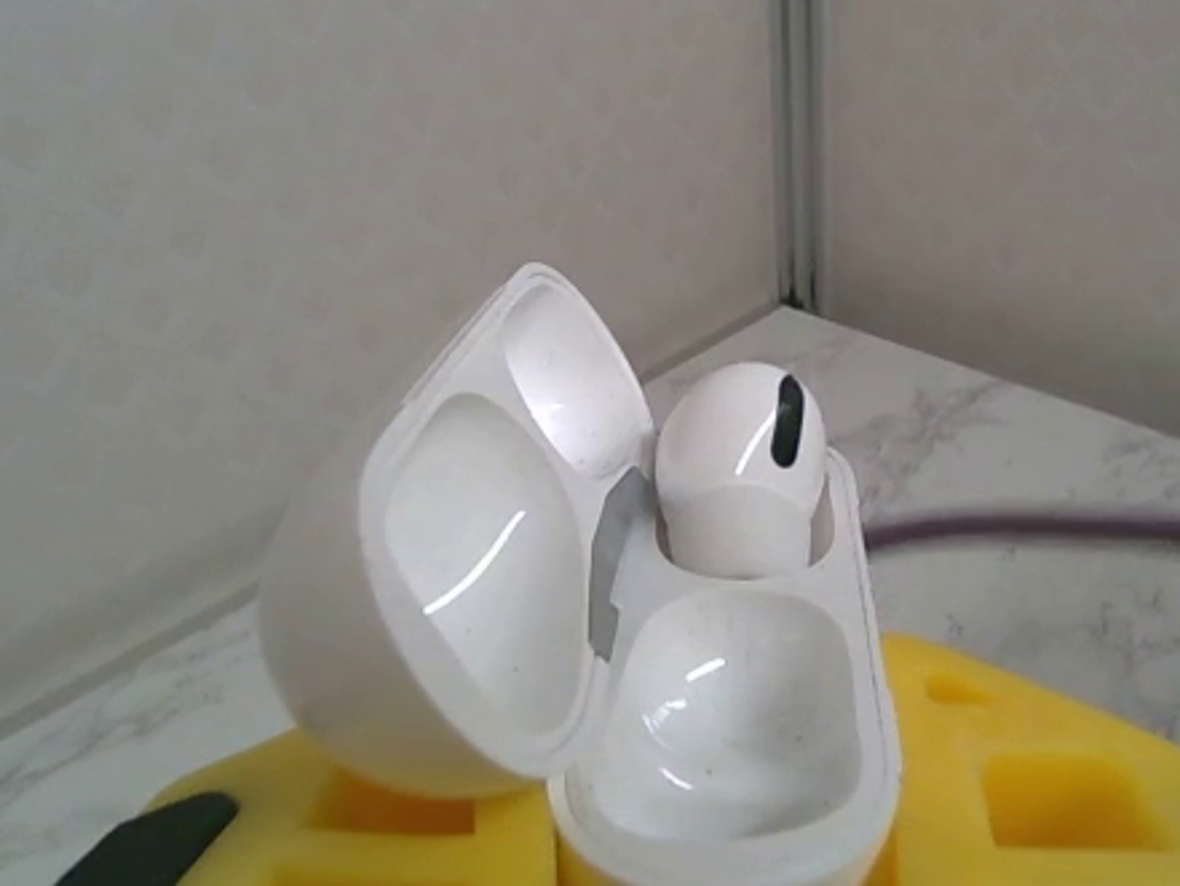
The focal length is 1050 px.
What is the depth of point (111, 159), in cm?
54.9
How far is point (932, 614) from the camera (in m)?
0.613
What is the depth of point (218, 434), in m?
0.645
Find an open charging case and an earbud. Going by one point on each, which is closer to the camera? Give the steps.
Open charging case: pixel (734, 788), depth ≈ 6.7 cm
Earbud: pixel (742, 459), depth ≈ 8.7 cm
Compare the depths: 6.7 < 8.7
Answer: open charging case
